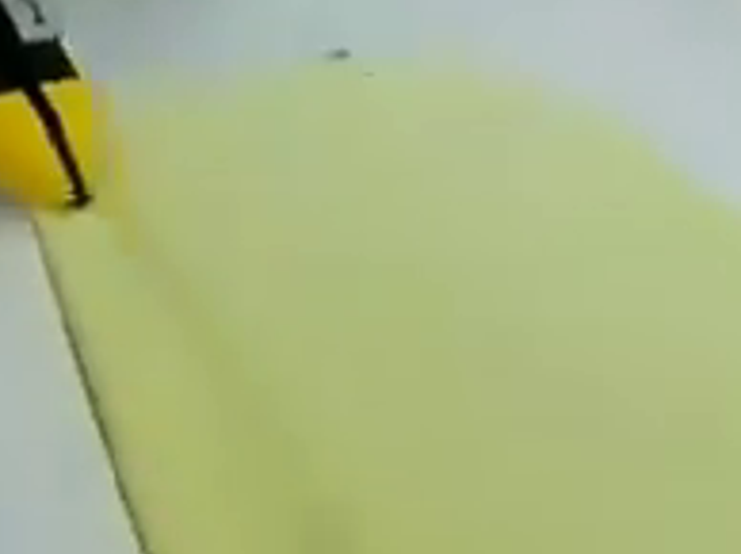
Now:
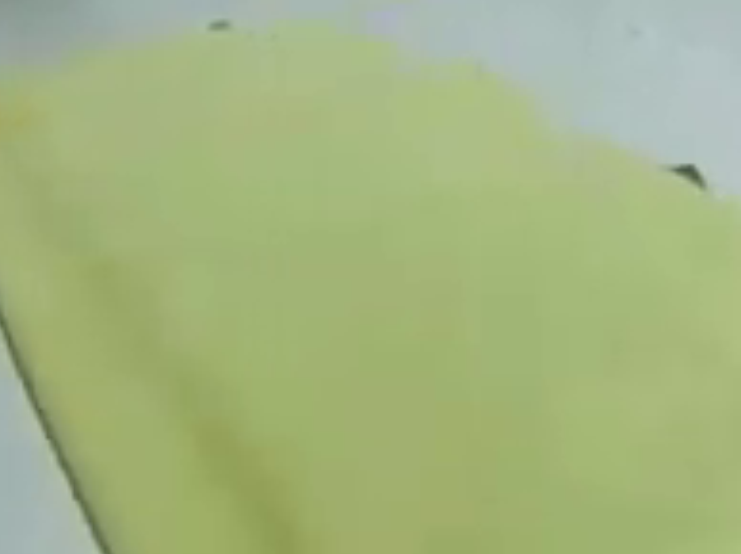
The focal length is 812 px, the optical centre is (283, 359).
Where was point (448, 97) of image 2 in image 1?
[589, 158]
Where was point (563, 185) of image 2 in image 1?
[720, 277]
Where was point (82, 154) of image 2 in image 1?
[187, 196]
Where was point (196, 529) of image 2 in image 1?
out of view
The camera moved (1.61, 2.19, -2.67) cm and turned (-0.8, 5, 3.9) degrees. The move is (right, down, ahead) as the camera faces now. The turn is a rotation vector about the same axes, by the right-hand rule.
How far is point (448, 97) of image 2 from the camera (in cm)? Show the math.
In image 1: (589, 158)
Lens distortion: too large to triangulate
Estimated depth ~ 31.7 cm
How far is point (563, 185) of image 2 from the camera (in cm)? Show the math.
In image 1: (720, 277)
Lens distortion: too large to triangulate
Estimated depth ~ 25.2 cm
